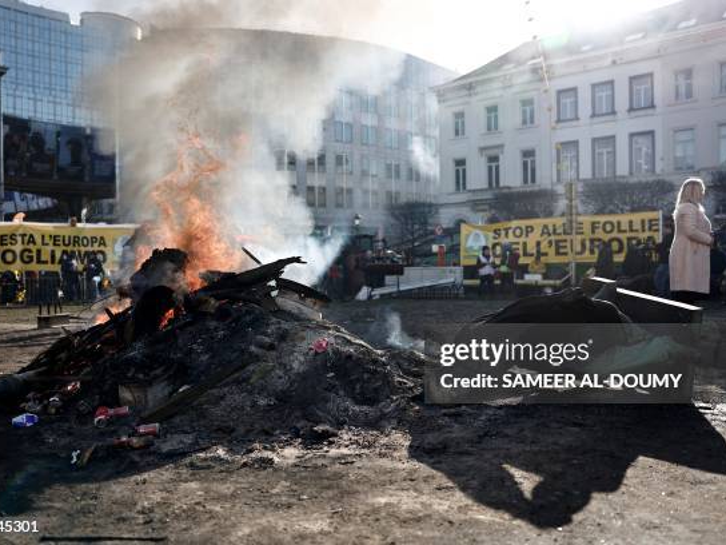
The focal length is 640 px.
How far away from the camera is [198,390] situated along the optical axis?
18.4ft

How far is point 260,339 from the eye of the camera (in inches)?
246

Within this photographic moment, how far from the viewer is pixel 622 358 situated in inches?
231

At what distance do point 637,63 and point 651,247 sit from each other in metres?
24.7

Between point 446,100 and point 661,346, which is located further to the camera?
point 446,100

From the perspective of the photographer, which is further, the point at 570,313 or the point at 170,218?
the point at 170,218

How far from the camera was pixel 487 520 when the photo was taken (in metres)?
3.38

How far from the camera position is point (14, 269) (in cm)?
2183

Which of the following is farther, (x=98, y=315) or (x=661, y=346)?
(x=98, y=315)

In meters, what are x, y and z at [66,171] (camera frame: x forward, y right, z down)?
(47.72, -22.17, -7.52)

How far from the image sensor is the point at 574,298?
6128 millimetres

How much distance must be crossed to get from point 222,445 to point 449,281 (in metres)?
17.9

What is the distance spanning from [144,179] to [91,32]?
3.45 m

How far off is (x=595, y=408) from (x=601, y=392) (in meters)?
0.32

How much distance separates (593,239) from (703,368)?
12.7 m

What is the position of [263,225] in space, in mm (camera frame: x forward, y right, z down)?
(18153, -2810, -1338)

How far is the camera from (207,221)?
32.3ft

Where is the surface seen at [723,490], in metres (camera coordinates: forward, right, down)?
(3.76, 2.08, 1.26)

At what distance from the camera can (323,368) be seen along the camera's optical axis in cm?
605

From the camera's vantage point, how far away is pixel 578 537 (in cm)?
315

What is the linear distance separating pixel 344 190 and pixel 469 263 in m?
45.8

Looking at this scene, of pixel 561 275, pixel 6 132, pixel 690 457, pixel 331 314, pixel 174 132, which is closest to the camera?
pixel 690 457

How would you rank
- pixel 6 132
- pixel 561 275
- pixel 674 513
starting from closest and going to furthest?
pixel 674 513, pixel 561 275, pixel 6 132
